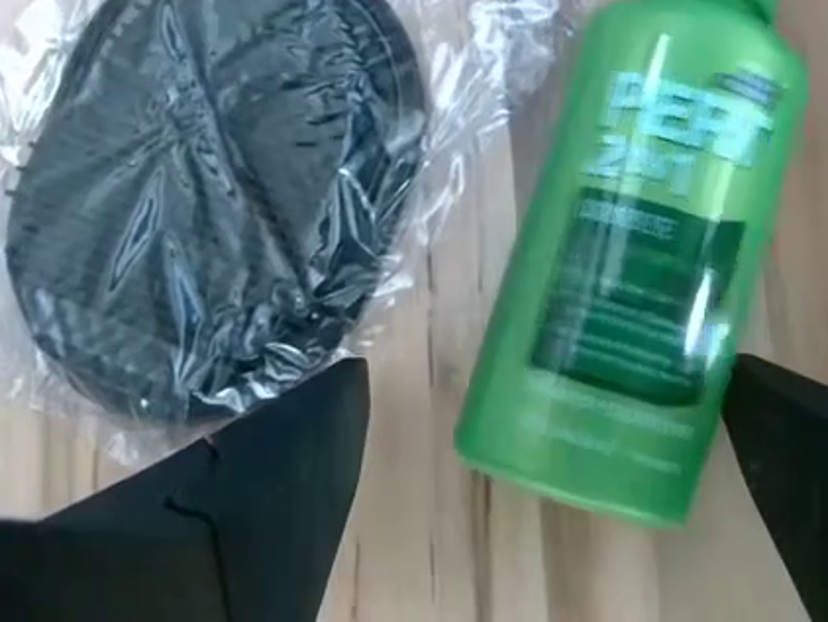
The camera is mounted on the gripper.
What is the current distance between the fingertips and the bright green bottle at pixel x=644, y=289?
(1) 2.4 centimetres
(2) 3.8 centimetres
(1)
